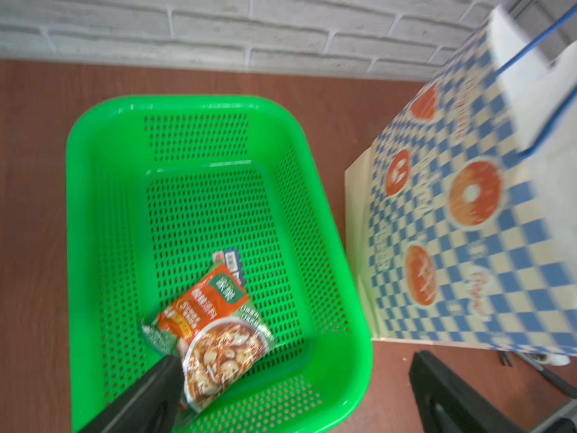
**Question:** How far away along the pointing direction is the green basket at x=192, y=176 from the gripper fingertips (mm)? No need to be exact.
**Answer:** 291mm along the approach axis.

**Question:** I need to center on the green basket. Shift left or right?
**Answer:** That's left.

